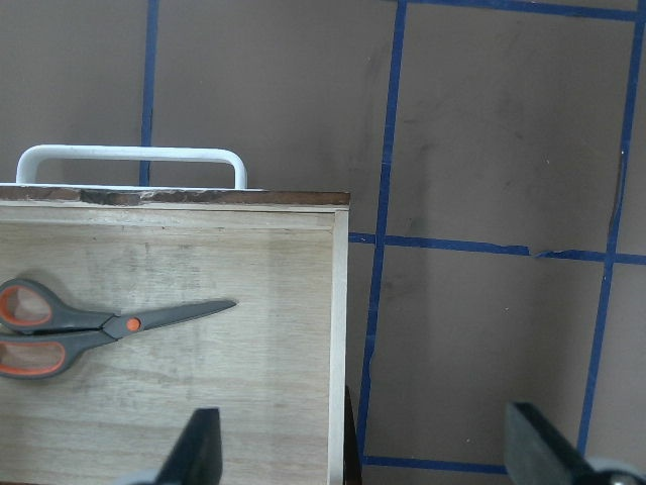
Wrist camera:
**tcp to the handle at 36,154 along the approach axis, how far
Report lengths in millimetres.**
Roughly 192 mm.

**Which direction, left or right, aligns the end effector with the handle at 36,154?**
Left.

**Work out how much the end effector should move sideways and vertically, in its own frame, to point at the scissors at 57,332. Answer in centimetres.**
Left 22.0 cm and down 3.0 cm.

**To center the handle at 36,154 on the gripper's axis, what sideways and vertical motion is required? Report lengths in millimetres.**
Left 224 mm and up 106 mm.

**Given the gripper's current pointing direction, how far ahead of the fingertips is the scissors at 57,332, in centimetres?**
Roughly 19.9 cm.

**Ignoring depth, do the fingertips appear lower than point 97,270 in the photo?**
Yes.

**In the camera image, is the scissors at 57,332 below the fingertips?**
No.

